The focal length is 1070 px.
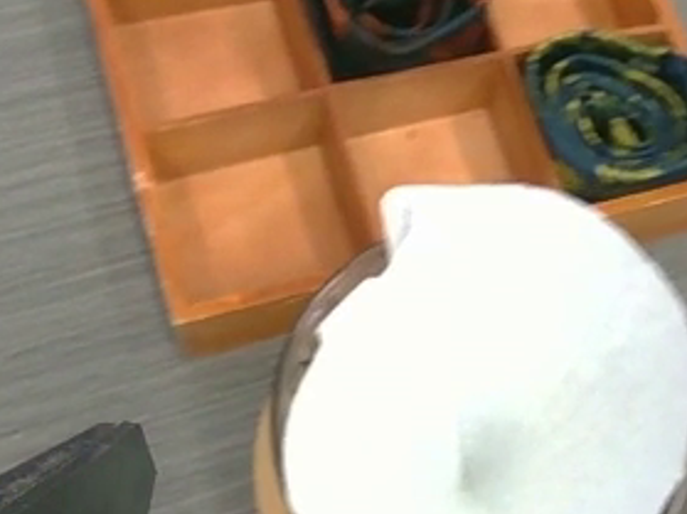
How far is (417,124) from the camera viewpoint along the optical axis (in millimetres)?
519

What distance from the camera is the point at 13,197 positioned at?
0.50 metres

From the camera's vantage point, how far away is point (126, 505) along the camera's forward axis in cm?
14.3

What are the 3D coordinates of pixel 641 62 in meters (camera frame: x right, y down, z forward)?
(0.139, -0.090, 0.486)

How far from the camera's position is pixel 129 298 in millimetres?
485

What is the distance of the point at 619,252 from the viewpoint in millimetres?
268

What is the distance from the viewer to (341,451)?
25.0cm

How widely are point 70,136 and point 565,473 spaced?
0.34 m

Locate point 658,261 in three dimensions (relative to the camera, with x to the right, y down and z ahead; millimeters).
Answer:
(153, 2, 501)

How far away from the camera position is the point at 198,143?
48.7 cm

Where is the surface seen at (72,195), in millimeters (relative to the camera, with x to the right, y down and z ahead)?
(-121, -27, 504)

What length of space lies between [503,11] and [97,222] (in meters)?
0.23

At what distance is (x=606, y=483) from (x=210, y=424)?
250mm

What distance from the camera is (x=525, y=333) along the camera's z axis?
0.26m

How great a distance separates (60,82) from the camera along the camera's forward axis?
0.53m
